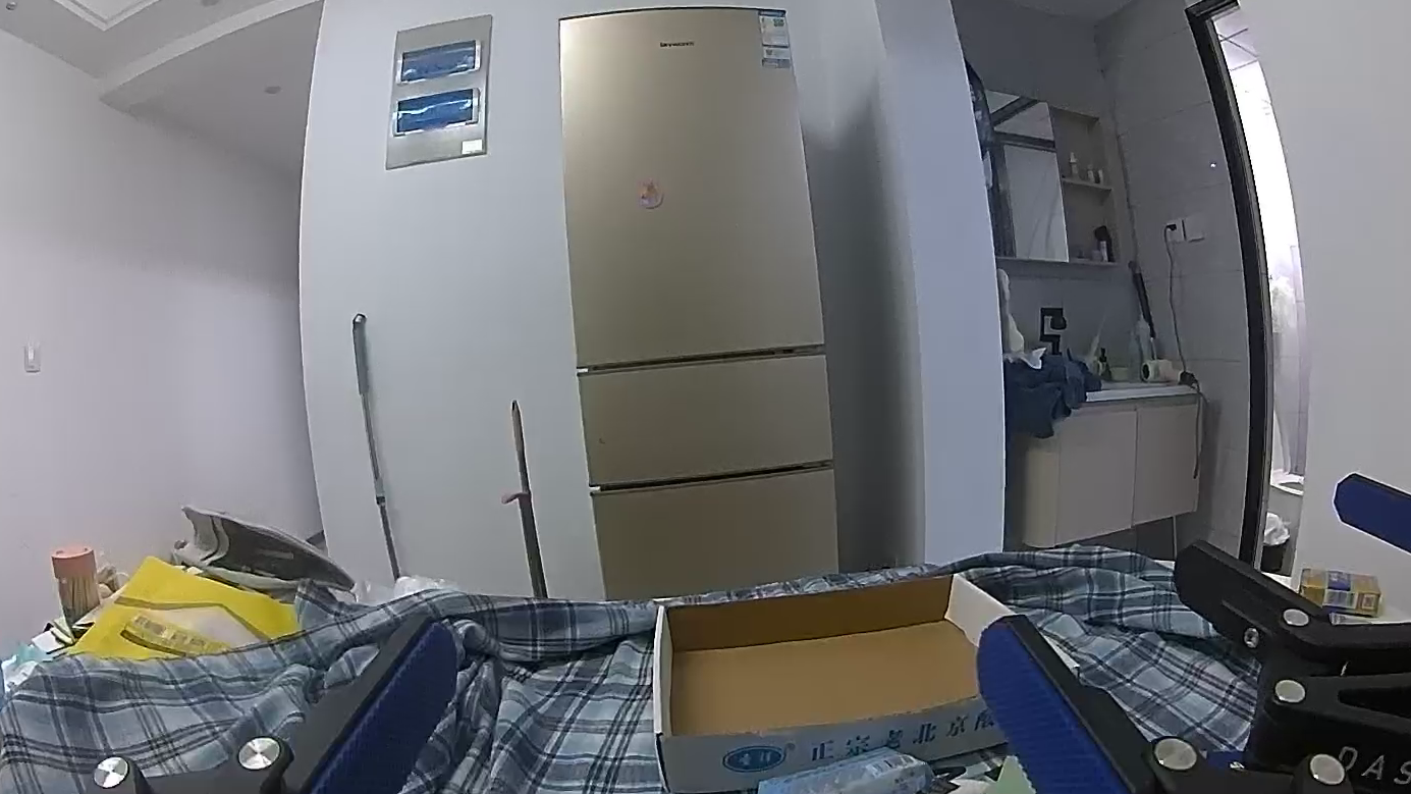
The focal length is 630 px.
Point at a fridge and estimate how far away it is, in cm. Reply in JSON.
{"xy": [682, 147], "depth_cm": 123.6}
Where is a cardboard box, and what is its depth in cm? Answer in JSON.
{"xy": [778, 685], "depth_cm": 40.7}
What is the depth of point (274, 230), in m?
2.802
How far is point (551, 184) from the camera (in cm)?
168.0
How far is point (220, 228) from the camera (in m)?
2.396
